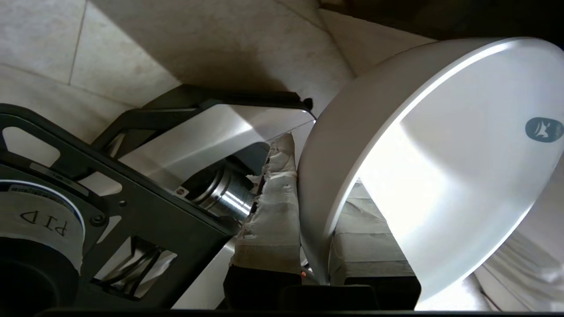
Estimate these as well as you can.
Question: What's the camera's distance to the point at 86,113? A rough figure will do.
Answer: about 24in

Question: In terms of depth, which comes first from the camera: the point at 532,133 or the dish seen at 440,176?
Answer: the point at 532,133

Question: Along the viewing direction, how far away is the point at 538,164? A rough figure will do.
Answer: about 5in

Question: the depth at the point at 486,134? A rough figure will do.
Answer: about 5in

